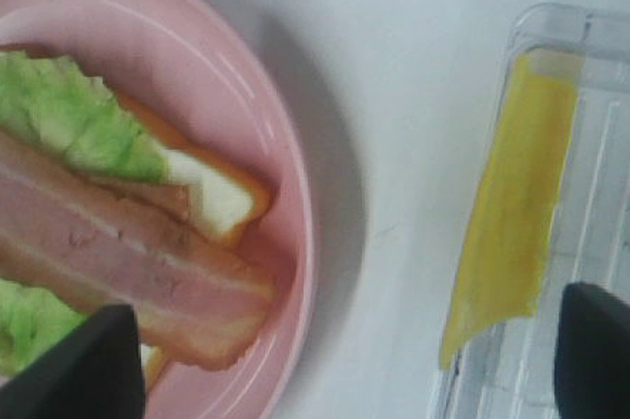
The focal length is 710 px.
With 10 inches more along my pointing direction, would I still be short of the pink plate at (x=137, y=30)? no
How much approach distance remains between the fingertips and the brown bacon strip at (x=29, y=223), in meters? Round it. roughly 0.13 meters
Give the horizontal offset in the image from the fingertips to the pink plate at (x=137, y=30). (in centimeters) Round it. left: 7 centimeters
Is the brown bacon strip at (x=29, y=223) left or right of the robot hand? left
